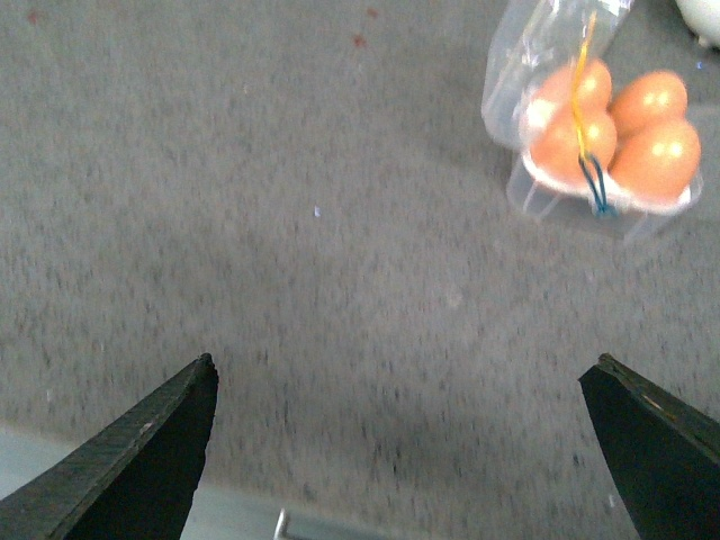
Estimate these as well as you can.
How far are the pincers' tips from the egg near (656, 163)?
Options: 120 millimetres | 212 millimetres
Answer:
212 millimetres
